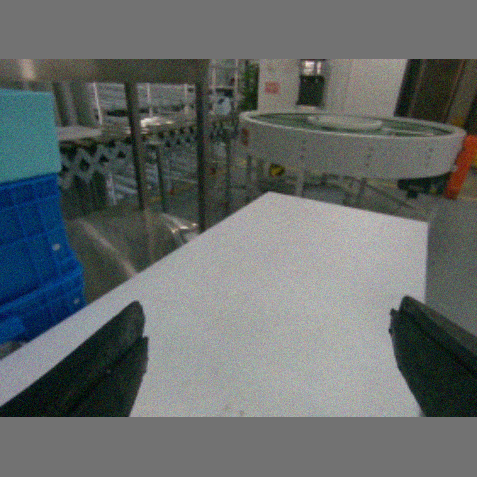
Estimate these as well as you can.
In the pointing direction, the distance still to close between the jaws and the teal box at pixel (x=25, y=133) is 0.323 meters.
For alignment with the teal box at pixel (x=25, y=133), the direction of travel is left.
